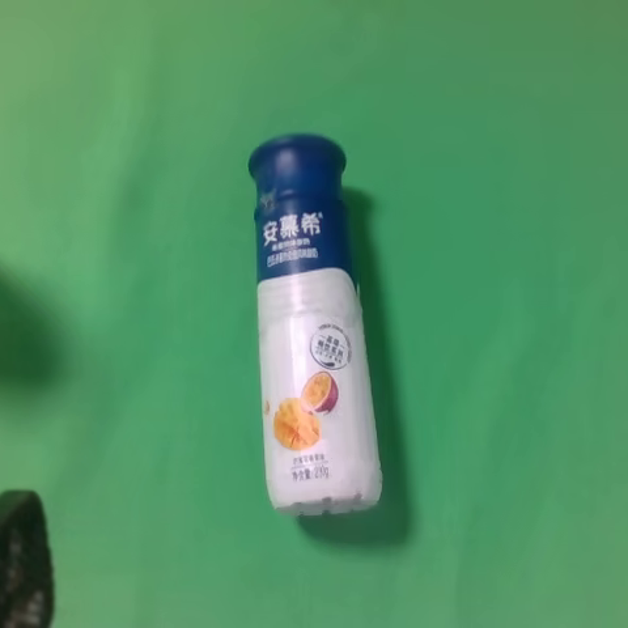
**What length does the bottle at x=319, y=437 have?**
The physical length of the bottle at x=319, y=437 comes to roughly 17.1 centimeters.

**How wide does the bottle at x=319, y=437 measure?**
The bottle at x=319, y=437 is roughly 4.6 centimeters across.

**What's the distance from my viewpoint to the bottle at x=319, y=437?**
The bottle at x=319, y=437 sits 33.0 centimeters from the camera.

